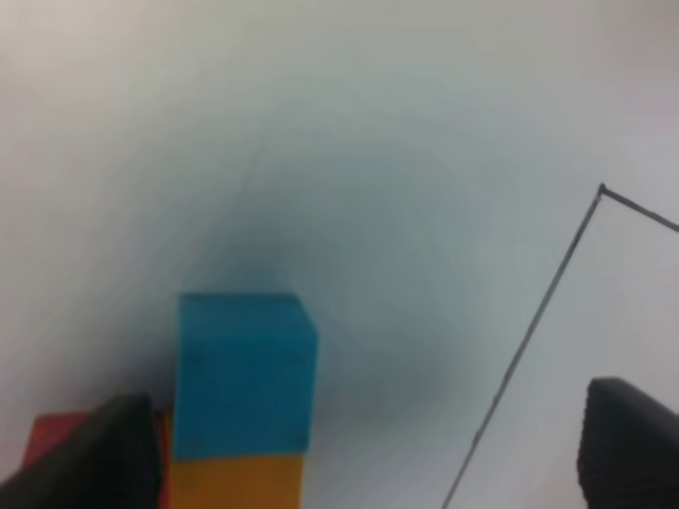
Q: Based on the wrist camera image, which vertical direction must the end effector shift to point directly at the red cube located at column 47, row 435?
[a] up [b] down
b
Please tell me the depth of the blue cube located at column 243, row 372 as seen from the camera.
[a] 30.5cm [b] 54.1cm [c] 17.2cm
c
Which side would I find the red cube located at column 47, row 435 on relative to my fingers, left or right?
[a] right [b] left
b
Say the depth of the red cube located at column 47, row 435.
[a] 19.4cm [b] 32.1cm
a
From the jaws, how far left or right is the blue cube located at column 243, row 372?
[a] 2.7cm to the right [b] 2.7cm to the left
b
